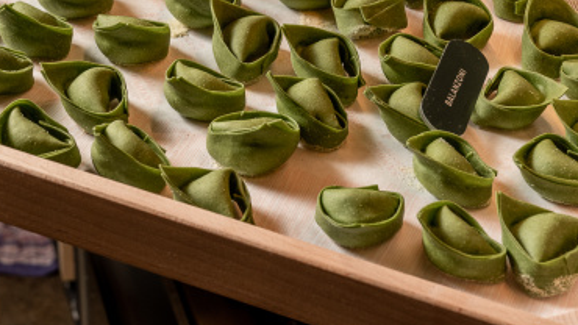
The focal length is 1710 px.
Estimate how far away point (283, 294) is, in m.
0.804
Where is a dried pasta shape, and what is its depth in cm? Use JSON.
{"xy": [544, 247], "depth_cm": 81.1}
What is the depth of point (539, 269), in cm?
79.8
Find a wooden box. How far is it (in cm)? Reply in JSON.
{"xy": [155, 221], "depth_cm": 81.3}
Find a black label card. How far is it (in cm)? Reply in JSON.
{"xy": [455, 88], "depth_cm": 89.7}
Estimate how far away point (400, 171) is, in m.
0.894
